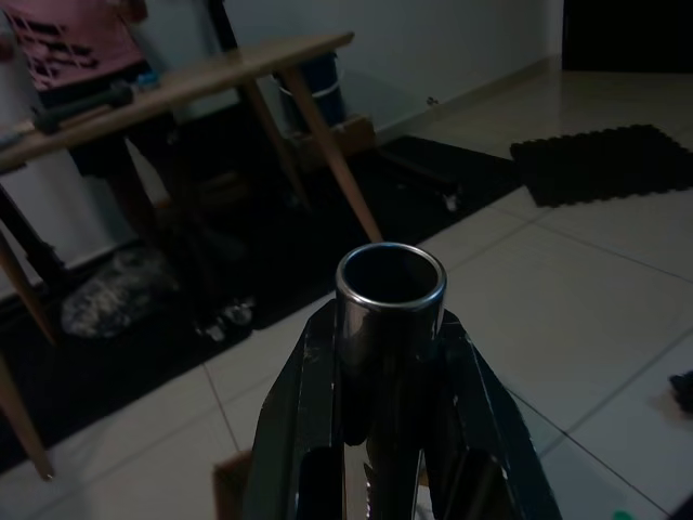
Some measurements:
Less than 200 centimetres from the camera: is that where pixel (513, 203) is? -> Yes
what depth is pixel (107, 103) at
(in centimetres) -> Estimated at 79.9 centimetres.
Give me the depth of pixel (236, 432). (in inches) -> That's 34.8 inches.
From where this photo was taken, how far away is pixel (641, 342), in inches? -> Approximately 31.9 inches.
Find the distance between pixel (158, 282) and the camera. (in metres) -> Around 1.328 metres.
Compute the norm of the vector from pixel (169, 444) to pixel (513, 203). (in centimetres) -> Close to 113.3 centimetres.
